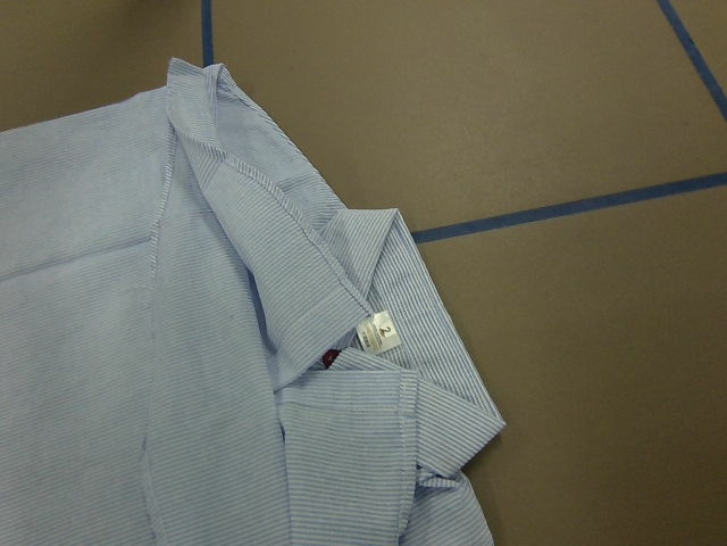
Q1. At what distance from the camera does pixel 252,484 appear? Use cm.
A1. Somewhere near 30.3 centimetres.

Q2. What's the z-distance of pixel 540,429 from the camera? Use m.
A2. Around 0.310 metres.

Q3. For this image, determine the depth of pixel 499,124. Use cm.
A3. 40.8 centimetres.

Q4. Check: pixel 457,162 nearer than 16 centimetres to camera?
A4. no

